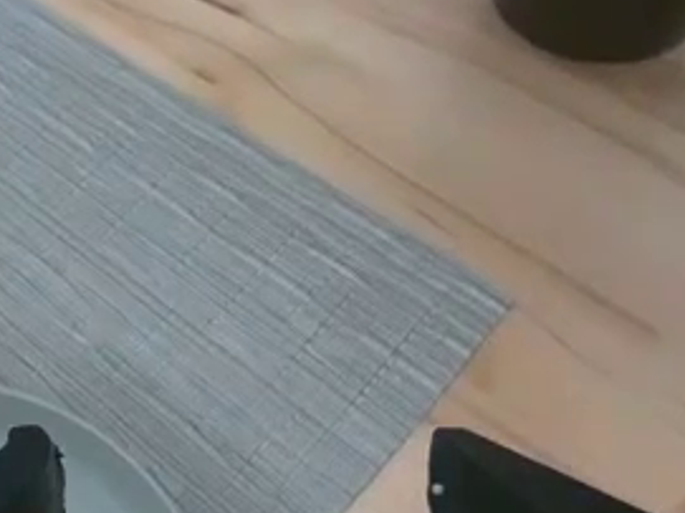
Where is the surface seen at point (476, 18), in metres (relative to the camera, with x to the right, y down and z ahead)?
(0.052, -0.097, 0.363)

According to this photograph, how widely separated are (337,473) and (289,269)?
0.076m

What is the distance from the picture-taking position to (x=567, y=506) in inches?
3.34

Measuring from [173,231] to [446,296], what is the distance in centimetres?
10.0

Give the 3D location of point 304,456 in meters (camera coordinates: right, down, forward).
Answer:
(-0.012, 0.063, 0.257)

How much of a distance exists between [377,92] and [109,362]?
0.153 m

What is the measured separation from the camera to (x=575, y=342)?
0.285 metres

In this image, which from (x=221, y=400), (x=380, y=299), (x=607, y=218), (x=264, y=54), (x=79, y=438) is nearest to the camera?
(x=79, y=438)

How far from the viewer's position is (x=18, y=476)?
0.082 meters

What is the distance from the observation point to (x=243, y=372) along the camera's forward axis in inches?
10.67

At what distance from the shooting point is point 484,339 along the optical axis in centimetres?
28.3

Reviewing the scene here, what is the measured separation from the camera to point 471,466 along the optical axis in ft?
0.314

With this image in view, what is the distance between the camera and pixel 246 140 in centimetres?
32.4

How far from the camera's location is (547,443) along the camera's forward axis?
26.5cm

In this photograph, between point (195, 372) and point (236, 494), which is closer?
point (236, 494)

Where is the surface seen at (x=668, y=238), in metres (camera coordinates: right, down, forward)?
(0.108, -0.005, 0.308)

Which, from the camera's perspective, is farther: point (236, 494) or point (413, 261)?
point (413, 261)

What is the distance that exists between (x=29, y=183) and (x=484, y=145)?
17.5 cm

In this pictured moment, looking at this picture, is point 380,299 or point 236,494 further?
point 380,299

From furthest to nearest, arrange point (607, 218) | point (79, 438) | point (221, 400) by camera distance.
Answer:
1. point (607, 218)
2. point (221, 400)
3. point (79, 438)

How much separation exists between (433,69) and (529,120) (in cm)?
4.3

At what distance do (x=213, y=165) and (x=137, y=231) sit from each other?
0.040 meters

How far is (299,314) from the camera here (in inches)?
11.19
